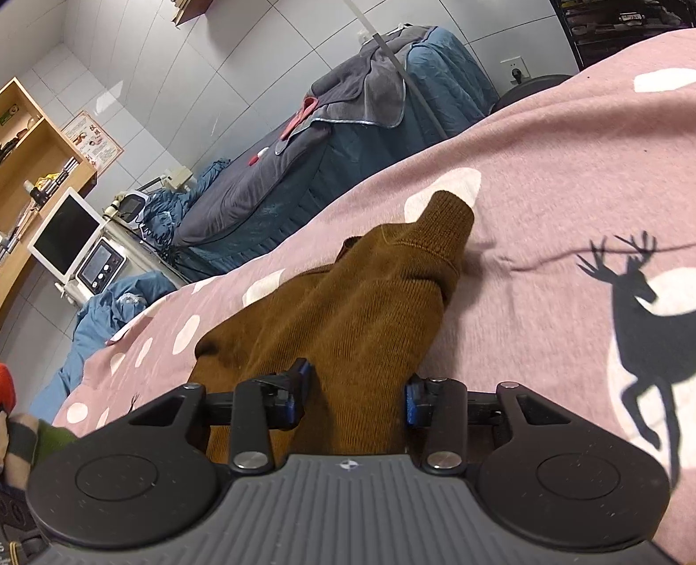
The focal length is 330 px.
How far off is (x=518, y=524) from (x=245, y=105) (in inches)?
77.03

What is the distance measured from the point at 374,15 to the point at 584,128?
1.224 metres

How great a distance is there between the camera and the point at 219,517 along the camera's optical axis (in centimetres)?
4.0

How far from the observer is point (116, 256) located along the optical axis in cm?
109.3

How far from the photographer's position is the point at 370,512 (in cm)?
4.3

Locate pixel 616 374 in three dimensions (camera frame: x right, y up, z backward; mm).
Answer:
(96, -33, -85)

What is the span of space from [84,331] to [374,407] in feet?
3.288

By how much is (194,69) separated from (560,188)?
2.038 m

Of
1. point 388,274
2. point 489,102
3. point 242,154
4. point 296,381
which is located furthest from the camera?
point 242,154

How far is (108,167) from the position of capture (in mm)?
1951

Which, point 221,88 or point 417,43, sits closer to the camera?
point 417,43

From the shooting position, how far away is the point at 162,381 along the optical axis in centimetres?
41.3

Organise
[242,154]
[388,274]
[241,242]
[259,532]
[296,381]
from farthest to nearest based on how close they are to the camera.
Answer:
[242,154] → [241,242] → [388,274] → [296,381] → [259,532]

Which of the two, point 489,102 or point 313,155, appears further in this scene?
point 489,102

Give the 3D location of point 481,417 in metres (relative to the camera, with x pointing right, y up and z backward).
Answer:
(0.039, -0.039, -0.085)

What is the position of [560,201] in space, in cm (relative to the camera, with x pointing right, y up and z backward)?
(11.3, 4.3, -14.5)

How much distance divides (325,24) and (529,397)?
146.6 centimetres

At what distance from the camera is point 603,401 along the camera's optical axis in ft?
0.274

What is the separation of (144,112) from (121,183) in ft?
1.937

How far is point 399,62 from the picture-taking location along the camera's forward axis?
588mm

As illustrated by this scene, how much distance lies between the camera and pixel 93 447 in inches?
1.86

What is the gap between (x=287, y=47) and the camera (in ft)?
3.914

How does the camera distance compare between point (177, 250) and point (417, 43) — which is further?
point (177, 250)
